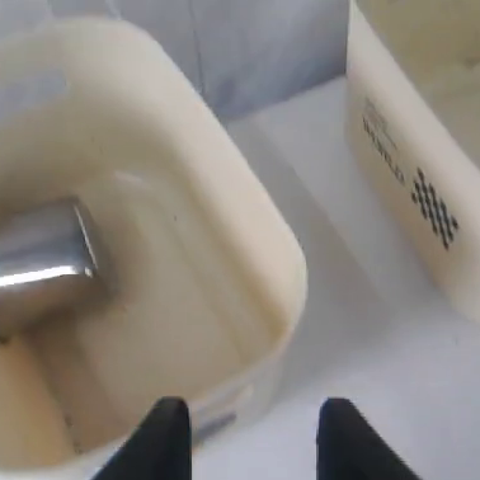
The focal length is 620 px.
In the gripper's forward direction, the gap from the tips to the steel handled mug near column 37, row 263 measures 25.6 centimeters.
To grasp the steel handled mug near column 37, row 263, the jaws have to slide left.
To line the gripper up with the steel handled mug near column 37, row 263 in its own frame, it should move 12.7 centimeters to the left and 5.3 centimeters down.
